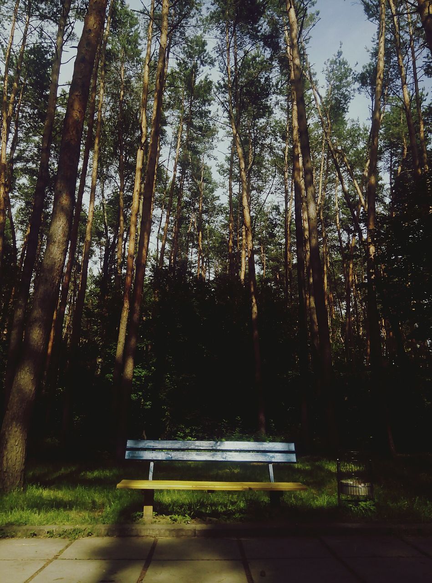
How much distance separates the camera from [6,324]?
19469mm

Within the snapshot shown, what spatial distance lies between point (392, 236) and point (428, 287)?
70.4 inches

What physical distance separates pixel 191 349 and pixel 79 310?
432cm

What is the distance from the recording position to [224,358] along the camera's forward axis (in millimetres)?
15219

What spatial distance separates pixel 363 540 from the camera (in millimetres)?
4336

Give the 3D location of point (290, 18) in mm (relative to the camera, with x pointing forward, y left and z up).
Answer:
(12117, -2286, 8355)

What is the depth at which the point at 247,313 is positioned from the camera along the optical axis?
15.7 m

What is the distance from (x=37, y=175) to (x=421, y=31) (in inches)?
797

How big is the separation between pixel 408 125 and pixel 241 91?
6537 mm

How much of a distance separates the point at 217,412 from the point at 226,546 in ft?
35.3

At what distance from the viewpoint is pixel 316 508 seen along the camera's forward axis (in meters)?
5.23

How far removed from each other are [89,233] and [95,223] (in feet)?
53.7

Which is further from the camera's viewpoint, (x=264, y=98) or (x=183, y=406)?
(x=264, y=98)

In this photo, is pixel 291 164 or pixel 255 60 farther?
pixel 291 164

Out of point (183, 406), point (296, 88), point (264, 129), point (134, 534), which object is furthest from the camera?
point (264, 129)

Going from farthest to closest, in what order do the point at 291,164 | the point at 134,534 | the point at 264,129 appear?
the point at 291,164 → the point at 264,129 → the point at 134,534

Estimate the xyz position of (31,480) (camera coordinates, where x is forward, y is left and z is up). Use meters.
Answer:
(7.07, 3.30, -3.37)

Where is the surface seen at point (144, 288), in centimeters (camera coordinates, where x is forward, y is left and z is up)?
(1730, 310, 11)

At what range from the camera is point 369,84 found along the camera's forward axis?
18.9m

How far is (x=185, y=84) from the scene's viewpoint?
22.1m

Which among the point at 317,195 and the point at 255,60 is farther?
the point at 317,195

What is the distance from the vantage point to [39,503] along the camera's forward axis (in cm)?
525

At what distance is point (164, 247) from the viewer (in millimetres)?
22266
